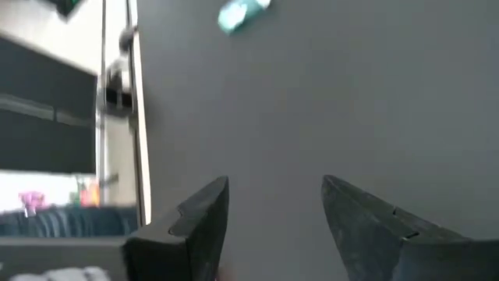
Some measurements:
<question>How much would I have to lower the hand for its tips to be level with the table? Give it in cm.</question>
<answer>The drop is 11.8 centimetres.</answer>
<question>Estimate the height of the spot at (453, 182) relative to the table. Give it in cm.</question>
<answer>It's 0.0 centimetres up.</answer>
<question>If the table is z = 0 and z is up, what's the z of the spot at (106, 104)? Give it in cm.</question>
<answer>It's 4.8 centimetres up.</answer>
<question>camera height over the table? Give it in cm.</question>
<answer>The camera is at 21.6 centimetres.</answer>
